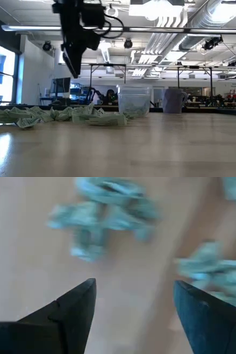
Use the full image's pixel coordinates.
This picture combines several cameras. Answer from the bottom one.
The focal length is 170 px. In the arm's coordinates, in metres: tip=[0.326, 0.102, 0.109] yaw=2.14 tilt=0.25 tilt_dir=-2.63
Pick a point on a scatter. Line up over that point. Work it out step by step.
Scatter: at (89, 242)
Where the gripper would land: (128, 265)
Offset right in the picture ≈ -0.046 m
Offset up in the picture ≈ 0.030 m
Picture right, in the arm's axes = (cos(yaw), sin(yaw)) = (cos(2.14), sin(2.14)) = (-0.539, 0.842)
Picture up, in the arm's axes = (-sin(yaw), cos(yaw)) = (-0.842, -0.539)
Move = offset right × picture right + offset up × picture up = -0.046 × (-0.539, 0.842) + 0.030 × (-0.842, -0.539) = (0.000, -0.055) m
Goal = tip + move = (0.326, 0.102) + (0.000, -0.055) = (0.326, 0.047) m
Length of the move = √(0.000² + (-0.055)²) = 0.055 m
Lined up already (within 0.02 m)? 0.055 ≥ 0.02, so no
